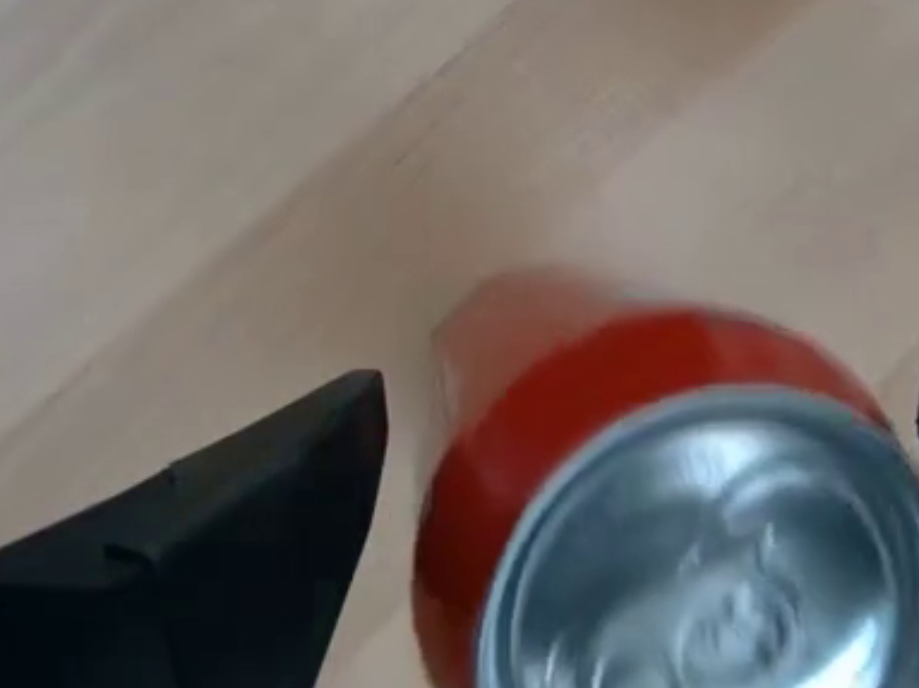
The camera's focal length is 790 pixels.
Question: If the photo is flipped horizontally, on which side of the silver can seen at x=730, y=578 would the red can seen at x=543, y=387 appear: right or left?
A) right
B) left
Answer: A

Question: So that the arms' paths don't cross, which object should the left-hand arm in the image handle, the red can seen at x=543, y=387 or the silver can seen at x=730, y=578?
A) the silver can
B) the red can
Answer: B

